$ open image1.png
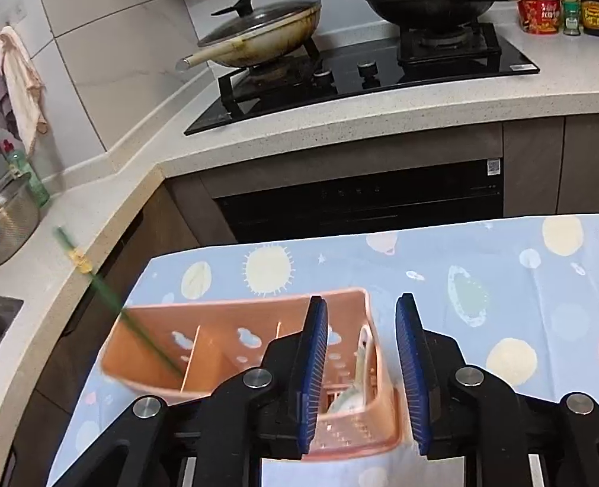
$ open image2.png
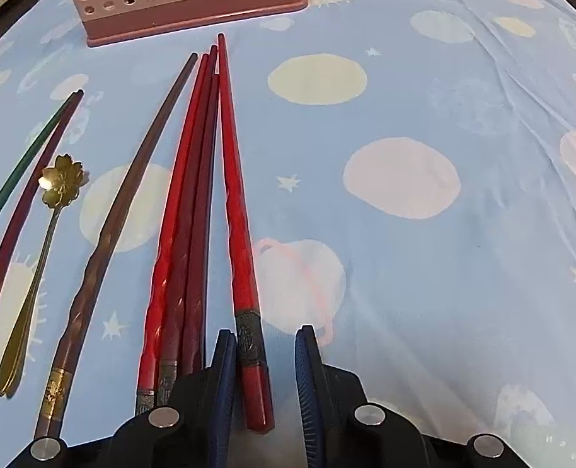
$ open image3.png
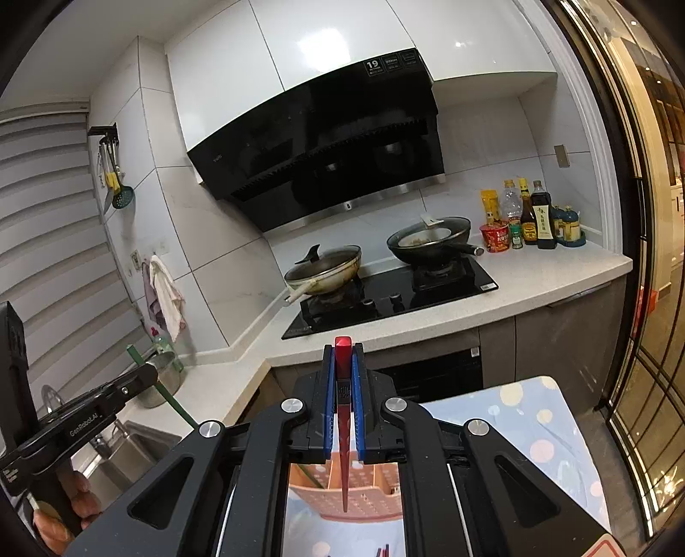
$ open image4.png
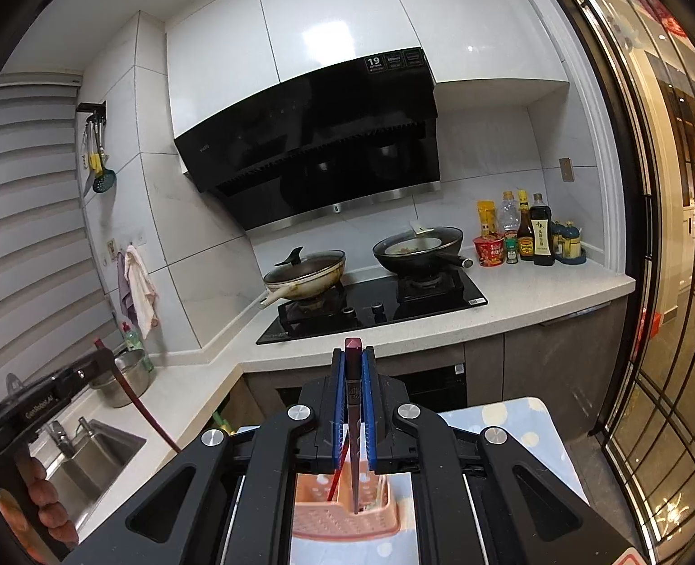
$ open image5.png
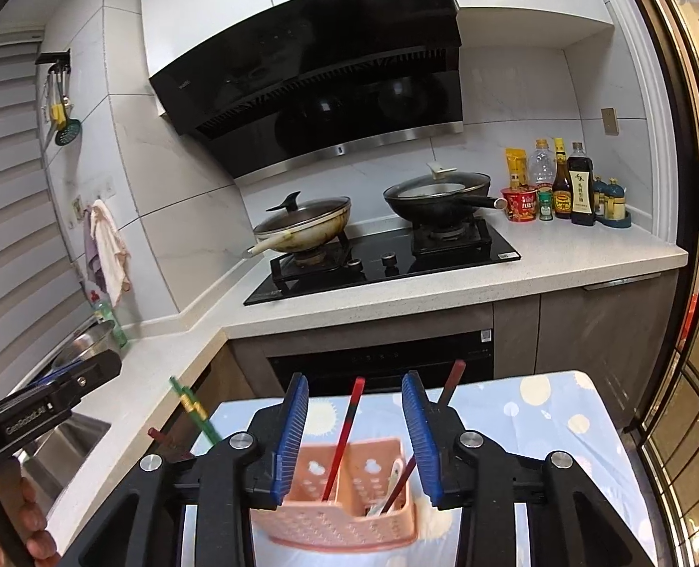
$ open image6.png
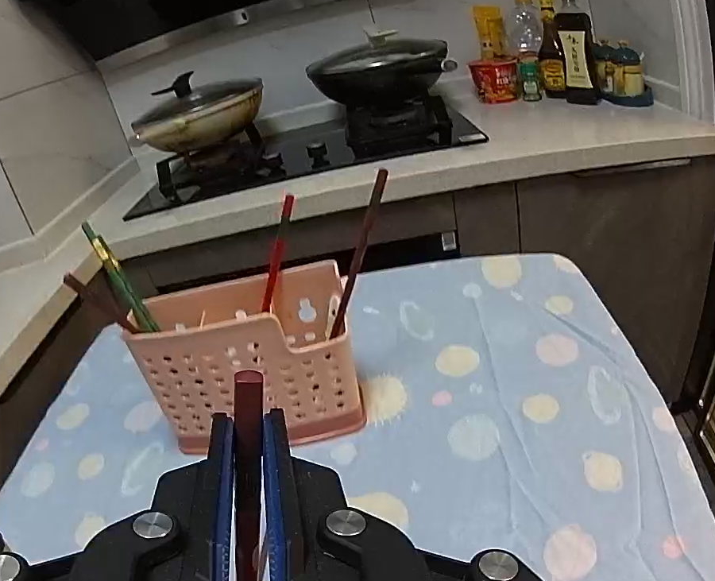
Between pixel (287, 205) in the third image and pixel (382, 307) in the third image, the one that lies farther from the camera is pixel (287, 205) in the third image.
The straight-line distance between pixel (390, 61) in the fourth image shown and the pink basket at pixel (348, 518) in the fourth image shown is 1.022 m.
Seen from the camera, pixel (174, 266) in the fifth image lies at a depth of 0.808 m.
